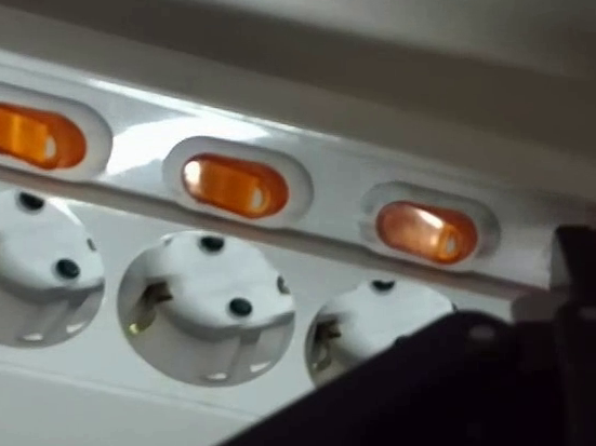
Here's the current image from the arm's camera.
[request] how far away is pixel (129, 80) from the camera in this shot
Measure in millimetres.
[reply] 171 millimetres
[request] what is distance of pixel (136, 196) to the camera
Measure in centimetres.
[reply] 18.0 centimetres
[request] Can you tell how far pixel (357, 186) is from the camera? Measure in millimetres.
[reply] 172 millimetres
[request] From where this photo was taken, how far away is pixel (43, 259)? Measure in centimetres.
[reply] 20.7 centimetres
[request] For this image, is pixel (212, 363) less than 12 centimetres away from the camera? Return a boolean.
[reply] false
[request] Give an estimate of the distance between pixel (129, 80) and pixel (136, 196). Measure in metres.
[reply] 0.025 metres
